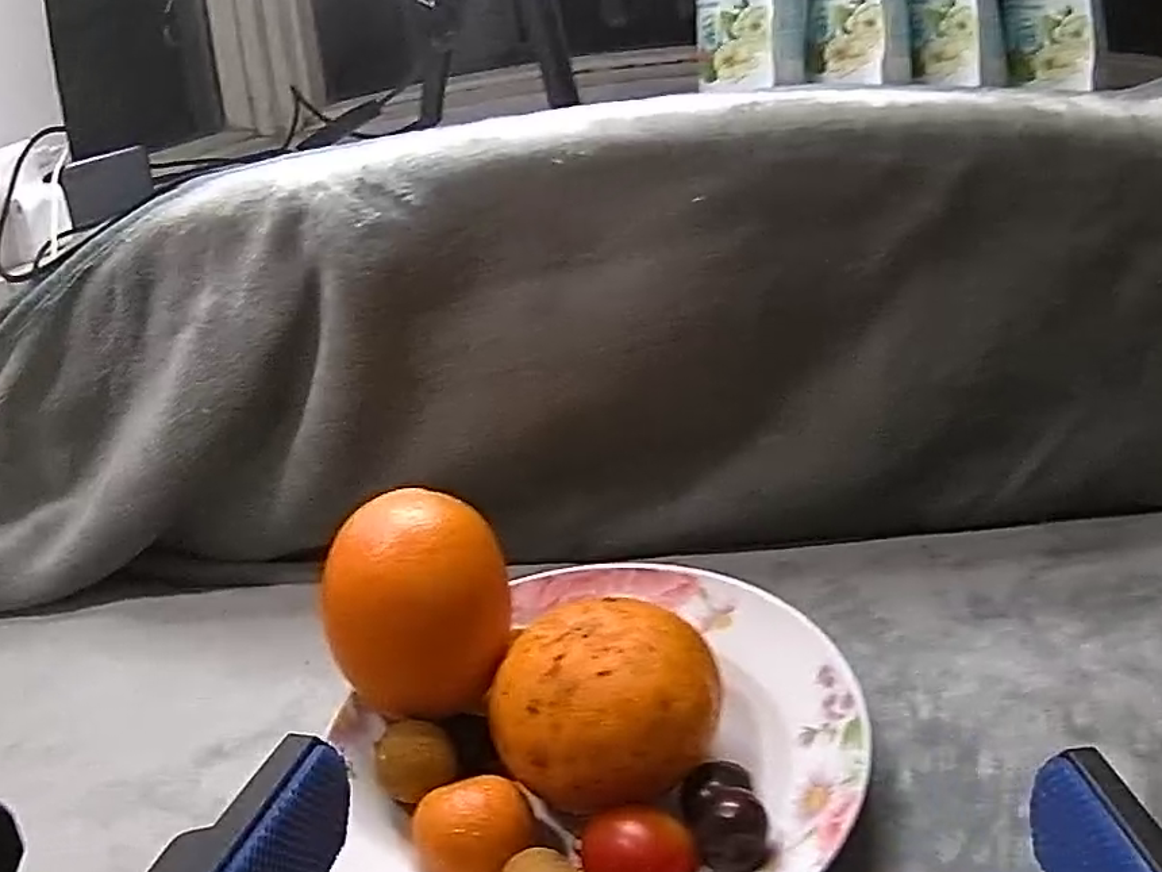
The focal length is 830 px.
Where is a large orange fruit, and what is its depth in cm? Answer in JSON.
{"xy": [410, 595], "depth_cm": 24.0}
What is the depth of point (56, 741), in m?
0.297
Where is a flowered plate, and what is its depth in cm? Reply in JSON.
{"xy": [793, 706], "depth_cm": 26.7}
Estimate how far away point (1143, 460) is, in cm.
34.3
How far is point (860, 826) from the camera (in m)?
0.244
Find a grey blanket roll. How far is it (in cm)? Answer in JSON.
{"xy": [643, 327], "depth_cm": 32.5}
